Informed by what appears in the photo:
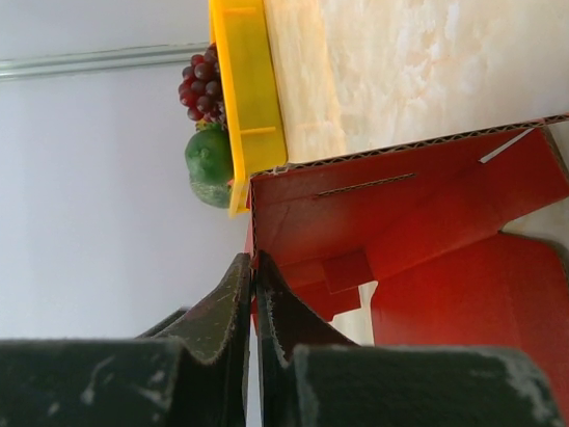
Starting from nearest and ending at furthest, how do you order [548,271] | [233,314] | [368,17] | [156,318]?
[233,314] → [548,271] → [368,17] → [156,318]

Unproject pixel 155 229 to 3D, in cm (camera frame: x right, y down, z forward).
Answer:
(-25.5, 3.1, 79.2)

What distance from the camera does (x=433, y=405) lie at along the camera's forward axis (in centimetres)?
3.1

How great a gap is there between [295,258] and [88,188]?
0.694 meters

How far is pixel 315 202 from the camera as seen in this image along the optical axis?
0.135 meters

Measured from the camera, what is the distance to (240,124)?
17.54 inches

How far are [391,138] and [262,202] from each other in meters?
0.103

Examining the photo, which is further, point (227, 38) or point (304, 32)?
point (227, 38)

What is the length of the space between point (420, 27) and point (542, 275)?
105mm

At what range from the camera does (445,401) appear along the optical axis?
0.032 metres

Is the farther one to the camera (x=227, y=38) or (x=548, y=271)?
(x=227, y=38)

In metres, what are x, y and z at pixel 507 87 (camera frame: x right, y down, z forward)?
(0.066, -0.038, 0.123)

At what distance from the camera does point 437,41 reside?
0.153 metres

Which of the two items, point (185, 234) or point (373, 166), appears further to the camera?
point (185, 234)

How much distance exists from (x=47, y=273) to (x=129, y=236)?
0.547 feet

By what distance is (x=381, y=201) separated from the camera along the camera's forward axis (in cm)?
15.0

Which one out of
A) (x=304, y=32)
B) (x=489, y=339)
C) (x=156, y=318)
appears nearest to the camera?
(x=489, y=339)

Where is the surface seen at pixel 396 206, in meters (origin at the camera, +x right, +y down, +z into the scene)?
(0.044, -0.003, 0.162)

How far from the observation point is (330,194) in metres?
0.132

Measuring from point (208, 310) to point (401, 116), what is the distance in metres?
0.138

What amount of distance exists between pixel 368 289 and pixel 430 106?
132mm

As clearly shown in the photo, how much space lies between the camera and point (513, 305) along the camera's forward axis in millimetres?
127

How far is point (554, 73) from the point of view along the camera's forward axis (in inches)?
4.17
